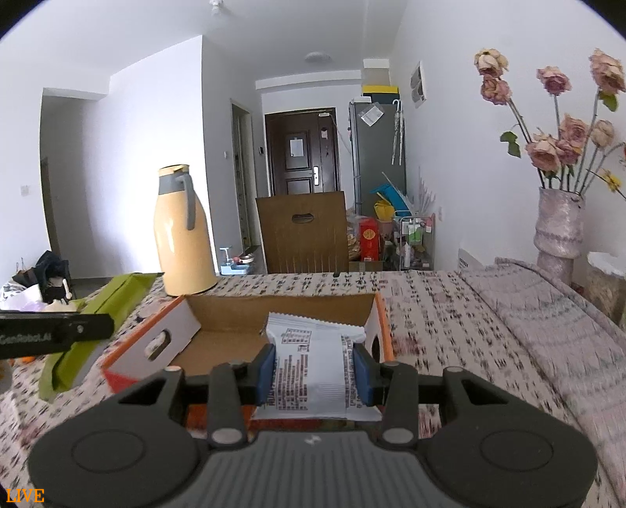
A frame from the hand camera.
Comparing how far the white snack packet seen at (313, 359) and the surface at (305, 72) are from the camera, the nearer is the white snack packet seen at (313, 359).
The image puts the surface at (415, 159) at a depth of 7.7 feet.
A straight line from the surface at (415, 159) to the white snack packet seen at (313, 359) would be 8.8 feet long.
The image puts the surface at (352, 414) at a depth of 0.4 feet.
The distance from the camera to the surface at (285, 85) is 12.6 feet.
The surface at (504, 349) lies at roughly 1.2 feet from the camera.
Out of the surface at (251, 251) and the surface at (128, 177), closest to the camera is the surface at (128, 177).
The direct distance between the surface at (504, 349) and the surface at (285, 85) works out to 15.7 feet.
